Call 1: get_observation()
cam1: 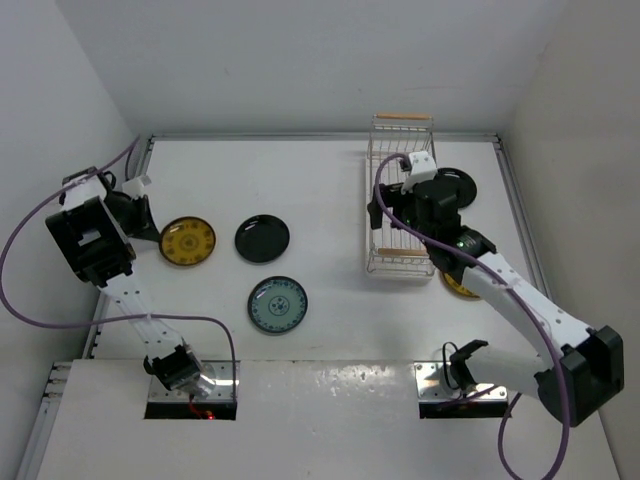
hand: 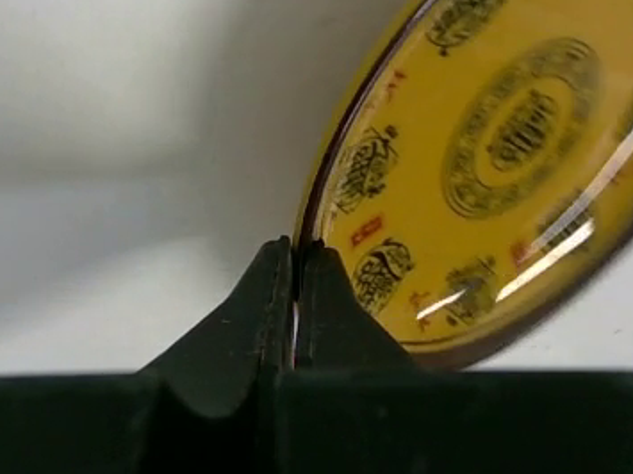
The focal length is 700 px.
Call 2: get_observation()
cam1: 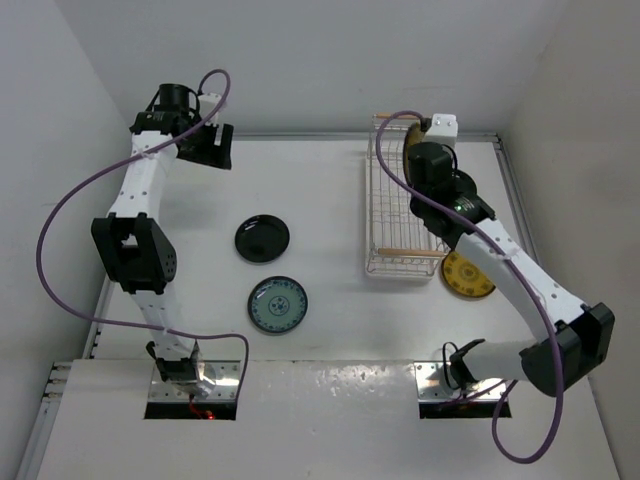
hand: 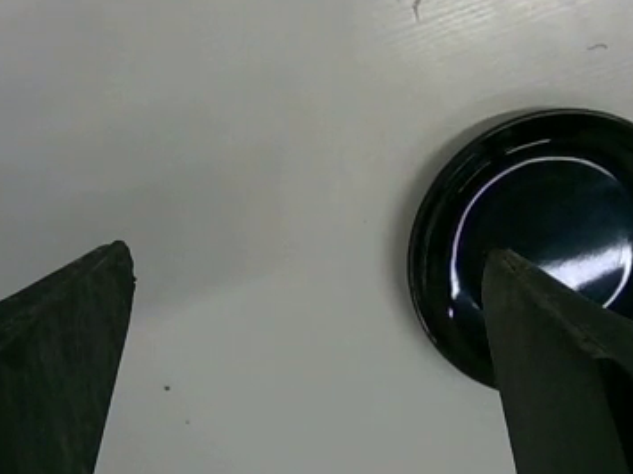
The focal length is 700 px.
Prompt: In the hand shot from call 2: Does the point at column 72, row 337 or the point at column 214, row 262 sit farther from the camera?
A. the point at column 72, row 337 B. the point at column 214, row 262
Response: B.

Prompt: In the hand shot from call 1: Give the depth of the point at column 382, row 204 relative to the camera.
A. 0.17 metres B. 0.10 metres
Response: A.

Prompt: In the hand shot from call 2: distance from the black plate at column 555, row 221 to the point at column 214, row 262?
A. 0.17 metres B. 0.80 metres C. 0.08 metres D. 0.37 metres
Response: A.

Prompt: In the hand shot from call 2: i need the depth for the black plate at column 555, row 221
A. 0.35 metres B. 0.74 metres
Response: A.

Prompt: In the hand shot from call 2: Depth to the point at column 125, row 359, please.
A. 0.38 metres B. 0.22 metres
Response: A.

